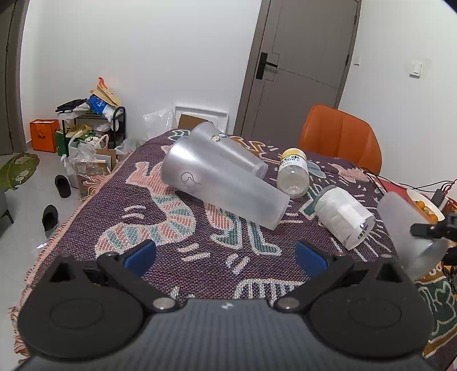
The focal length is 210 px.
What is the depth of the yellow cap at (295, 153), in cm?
44.7
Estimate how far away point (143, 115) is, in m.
1.665
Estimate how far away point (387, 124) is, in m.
1.008
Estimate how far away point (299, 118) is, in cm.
168.5
